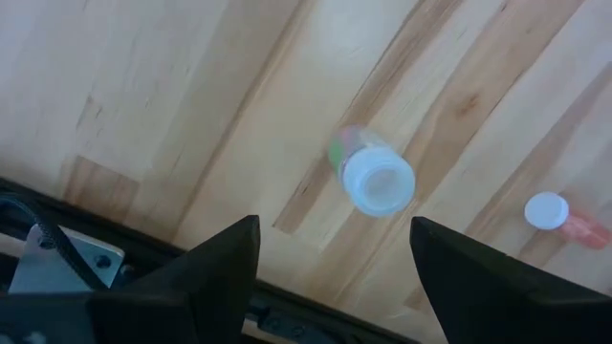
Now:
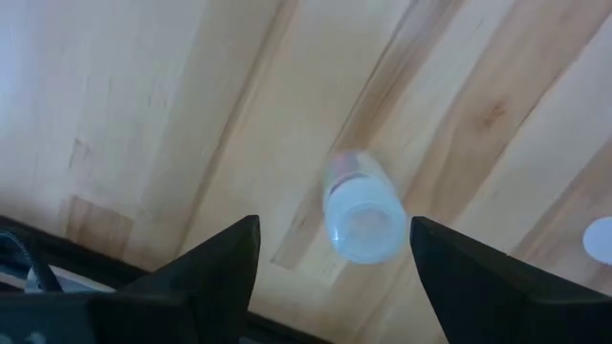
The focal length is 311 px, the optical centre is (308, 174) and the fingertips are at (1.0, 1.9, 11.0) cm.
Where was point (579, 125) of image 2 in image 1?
[530, 117]
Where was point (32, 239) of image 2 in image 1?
[32, 200]
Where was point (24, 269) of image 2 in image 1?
[23, 228]
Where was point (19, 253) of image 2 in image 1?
[16, 211]
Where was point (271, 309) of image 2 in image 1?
[269, 272]
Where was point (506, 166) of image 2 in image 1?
[473, 150]
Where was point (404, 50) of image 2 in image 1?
[404, 47]
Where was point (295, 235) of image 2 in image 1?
[297, 201]
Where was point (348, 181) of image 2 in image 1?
[362, 149]
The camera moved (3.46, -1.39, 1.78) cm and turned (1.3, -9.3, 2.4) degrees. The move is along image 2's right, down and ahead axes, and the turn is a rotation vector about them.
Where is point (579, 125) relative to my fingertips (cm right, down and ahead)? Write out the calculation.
Match in image 1: (530, 117)
Lens distortion: small
With the camera's turn undone = (530, 117) rotated by (-1.3, 9.3, -2.4) degrees = (613, 105)
Disparity in x = 613 - 579 = 34 px
Pixels from centre = 613 - 308 = 305 px
Depth = (focal length * move right - pixels from centre * move ahead) / disparity = (311 * 3.46 - 305 * 1.78) / 34 = (1076.06 - 542.9) / 34 = 533.16 / 34 = 15.7 cm
Right of the camera = (x - centre x) * depth / focal length = (579 - 308) * 15.7 / 311 = 13.7 cm
Down from the camera = (y - centre y) * depth / focal length = (125 - 174) * 15.7 / 311 = -2.5 cm
From the fingertips = (right, down, depth) - fingertips = (13.7, -2.5, 15.7) - (1.0, 1.9, 11.0) = (12.7, -4.4, 4.7) cm
Between the fingers? no
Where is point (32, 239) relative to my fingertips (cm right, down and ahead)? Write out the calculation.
Match in image 1: (32, 200)
Lens distortion: small
With the camera's turn undone = (32, 200) rotated by (-1.3, 9.3, -2.4) degrees = (112, 213)
Disparity in x = 112 - 32 = 80 px
Pixels from centre = 112 - 308 = -196 px
Depth = (focal length * move right - pixels from centre * move ahead) / disparity = (311 * 3.46 - (-196) * 1.78) / 80 = (1076.06 - (-348.88)) / 80 = 1424.94 / 80 = 17.8 cm
Right of the camera ~ -16.0 cm
Down from the camera ~ 3.8 cm
From the fingertips = (right, down, depth) - fingertips = (-16.0, 3.8, 17.8) - (1.0, 1.9, 11.0) = (-17.0, 1.9, 6.8) cm
Between the fingers? no
